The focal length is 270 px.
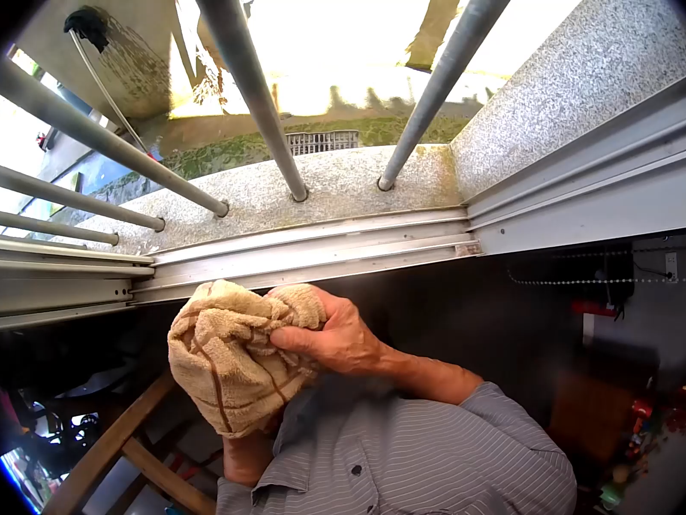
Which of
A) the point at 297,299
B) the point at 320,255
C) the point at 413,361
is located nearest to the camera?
the point at 297,299

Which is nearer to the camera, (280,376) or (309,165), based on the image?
(280,376)

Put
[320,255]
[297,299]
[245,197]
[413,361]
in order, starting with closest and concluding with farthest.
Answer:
[297,299] < [413,361] < [320,255] < [245,197]

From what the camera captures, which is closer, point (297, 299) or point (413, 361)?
point (297, 299)

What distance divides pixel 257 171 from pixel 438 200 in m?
0.313

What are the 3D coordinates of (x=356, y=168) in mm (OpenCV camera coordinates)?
(22, -149, 424)

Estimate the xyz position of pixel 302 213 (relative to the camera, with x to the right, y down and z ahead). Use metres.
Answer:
(-0.065, -0.070, 0.418)

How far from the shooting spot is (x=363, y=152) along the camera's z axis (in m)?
0.428

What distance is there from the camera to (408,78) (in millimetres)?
1538

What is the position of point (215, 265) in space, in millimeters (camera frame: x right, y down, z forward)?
(-192, 12, 365)

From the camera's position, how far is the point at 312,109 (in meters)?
1.599

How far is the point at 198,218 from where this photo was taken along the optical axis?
0.411 meters

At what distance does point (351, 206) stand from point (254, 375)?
0.295 meters

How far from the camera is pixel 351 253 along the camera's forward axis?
37.0cm

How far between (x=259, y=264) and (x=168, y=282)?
161 mm

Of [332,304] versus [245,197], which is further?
[245,197]

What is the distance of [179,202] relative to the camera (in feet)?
1.351

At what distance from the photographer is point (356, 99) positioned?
159.8 centimetres

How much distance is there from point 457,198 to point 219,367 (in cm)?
42.9

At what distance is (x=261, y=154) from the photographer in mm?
1477

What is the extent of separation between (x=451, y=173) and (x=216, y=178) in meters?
0.416

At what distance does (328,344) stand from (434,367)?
6.04 inches

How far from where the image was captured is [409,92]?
158.3cm
